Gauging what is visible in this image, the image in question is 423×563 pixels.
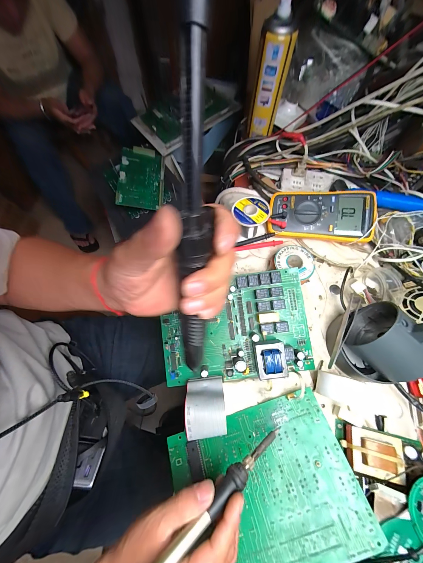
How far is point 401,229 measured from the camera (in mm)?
405

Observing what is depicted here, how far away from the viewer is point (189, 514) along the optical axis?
0.204 meters

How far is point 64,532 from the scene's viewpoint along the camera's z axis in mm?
354

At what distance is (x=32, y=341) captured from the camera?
0.331 meters

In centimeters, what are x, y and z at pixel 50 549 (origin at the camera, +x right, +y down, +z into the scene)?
(-26.5, 44.2, 35.3)

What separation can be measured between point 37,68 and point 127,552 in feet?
3.985

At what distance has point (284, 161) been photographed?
47.0 cm

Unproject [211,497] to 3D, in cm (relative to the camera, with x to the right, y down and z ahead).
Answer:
(0.0, 21.4, 21.2)

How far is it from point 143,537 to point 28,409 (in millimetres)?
191

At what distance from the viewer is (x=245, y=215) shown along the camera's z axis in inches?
14.55

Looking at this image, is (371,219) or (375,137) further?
(375,137)

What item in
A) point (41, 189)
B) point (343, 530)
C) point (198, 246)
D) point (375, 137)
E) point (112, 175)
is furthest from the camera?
point (41, 189)

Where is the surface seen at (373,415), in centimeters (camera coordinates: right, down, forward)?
(23.4, 19.4, 31.1)

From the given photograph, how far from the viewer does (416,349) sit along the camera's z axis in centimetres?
25.7

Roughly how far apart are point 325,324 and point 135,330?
1.254ft

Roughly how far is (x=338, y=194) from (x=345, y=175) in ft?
0.349

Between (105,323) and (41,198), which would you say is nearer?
(105,323)

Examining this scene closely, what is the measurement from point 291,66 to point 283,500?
30.65 inches

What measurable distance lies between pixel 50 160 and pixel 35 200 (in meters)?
0.225

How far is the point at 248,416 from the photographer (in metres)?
0.305

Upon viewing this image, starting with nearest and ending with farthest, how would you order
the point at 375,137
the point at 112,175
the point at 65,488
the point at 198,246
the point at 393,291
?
the point at 198,246 → the point at 65,488 → the point at 393,291 → the point at 375,137 → the point at 112,175

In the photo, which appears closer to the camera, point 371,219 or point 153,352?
point 371,219

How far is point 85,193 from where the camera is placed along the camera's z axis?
3.616 feet
